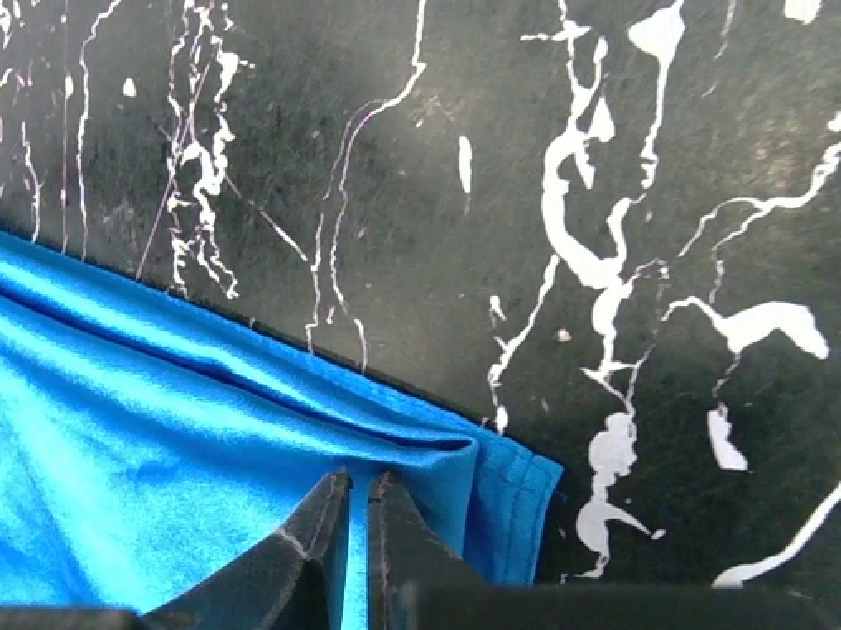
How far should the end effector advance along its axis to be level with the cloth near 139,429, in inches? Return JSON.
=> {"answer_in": 1.8}
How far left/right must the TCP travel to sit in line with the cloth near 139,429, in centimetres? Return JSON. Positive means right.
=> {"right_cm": -6.5}
